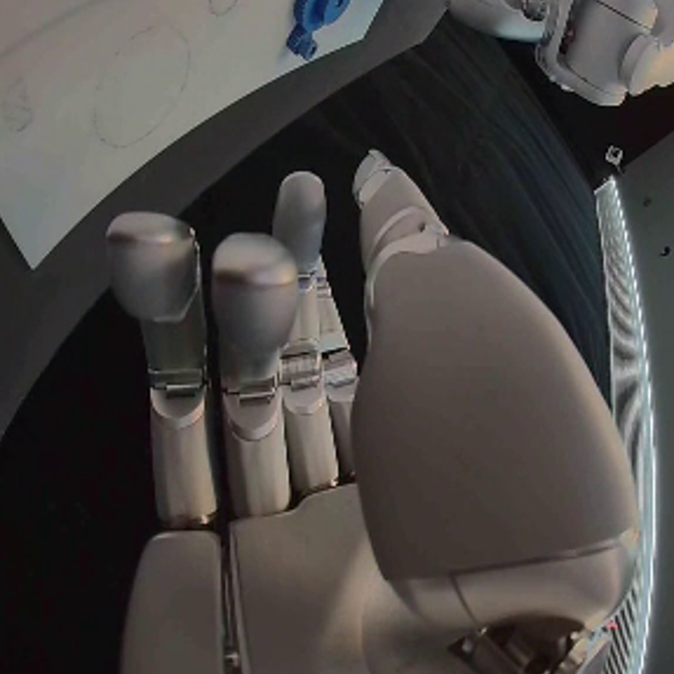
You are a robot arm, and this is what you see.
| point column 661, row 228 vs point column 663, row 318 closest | Point column 663, row 318. |
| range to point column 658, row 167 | 1.66 meters. |
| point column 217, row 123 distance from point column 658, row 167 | 3.41 meters. |
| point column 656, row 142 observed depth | 1.78 meters. |
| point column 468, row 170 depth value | 1.16 meters. |
